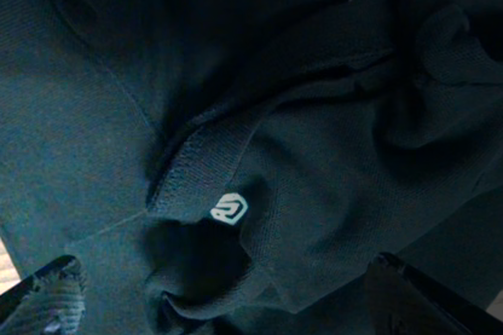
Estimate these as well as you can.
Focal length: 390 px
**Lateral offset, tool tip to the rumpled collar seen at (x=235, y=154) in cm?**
Right: 0.4cm

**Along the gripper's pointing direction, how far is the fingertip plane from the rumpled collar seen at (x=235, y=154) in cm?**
4.5cm

